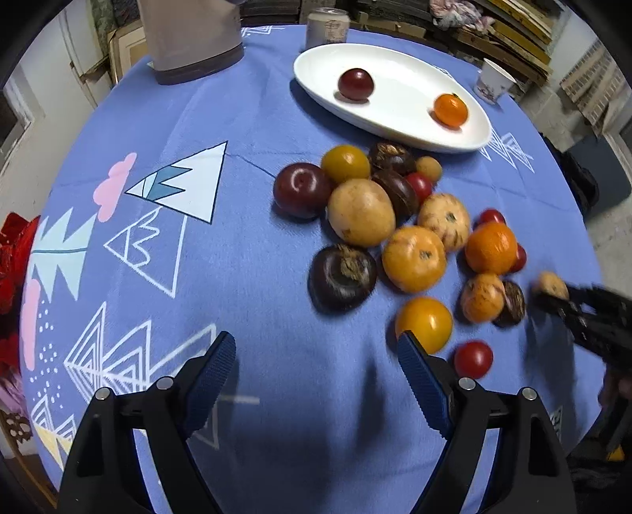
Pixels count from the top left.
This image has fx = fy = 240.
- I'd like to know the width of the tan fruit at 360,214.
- Roughly 0.040 metres.
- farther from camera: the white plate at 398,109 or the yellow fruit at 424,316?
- The white plate.
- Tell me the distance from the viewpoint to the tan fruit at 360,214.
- Roughly 0.141 metres.
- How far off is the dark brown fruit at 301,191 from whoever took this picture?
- Roughly 0.149 metres.
